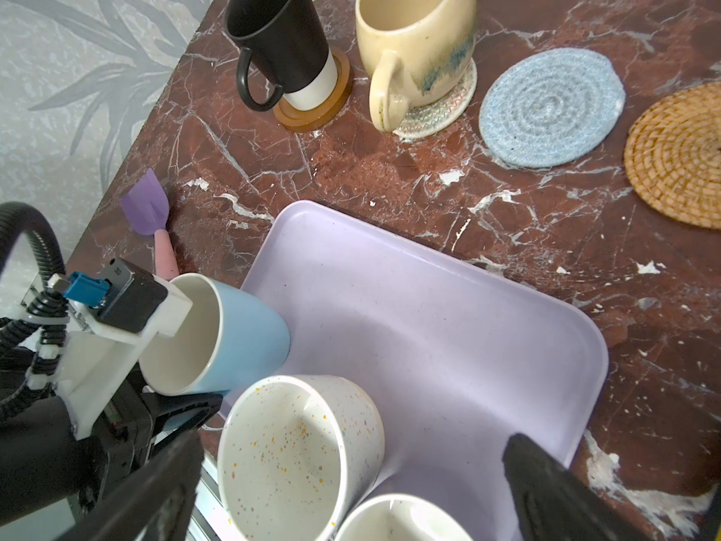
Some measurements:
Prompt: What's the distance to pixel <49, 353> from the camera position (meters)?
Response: Depth: 0.152 meters.

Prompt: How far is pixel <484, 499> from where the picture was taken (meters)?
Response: Roughly 0.213 meters.

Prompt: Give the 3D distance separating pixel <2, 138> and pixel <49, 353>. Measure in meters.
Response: Somewhere around 0.527 meters.

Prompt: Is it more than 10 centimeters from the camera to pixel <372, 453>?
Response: Yes

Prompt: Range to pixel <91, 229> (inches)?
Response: Approximately 19.7 inches.

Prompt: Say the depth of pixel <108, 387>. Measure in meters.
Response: That's 0.174 meters.

